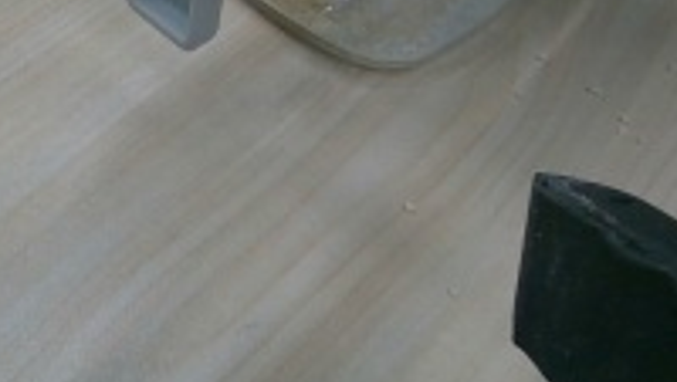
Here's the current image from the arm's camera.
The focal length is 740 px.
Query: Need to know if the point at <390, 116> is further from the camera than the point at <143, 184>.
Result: Yep.
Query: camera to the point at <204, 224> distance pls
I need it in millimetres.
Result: 146
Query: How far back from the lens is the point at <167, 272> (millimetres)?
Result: 138
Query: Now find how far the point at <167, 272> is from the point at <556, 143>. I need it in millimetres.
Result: 93
